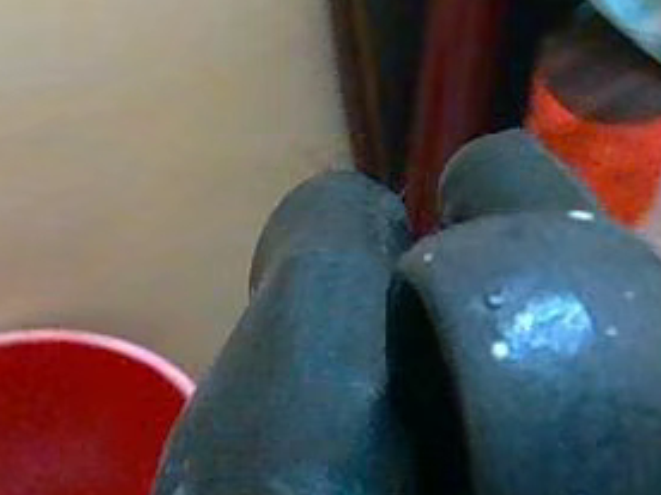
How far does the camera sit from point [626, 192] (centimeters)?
47.3cm.
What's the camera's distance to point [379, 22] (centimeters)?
58.3cm.
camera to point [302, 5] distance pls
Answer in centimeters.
60.8cm.
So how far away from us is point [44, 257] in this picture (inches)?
26.2in.
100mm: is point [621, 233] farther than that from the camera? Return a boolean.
False
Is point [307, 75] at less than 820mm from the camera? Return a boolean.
True
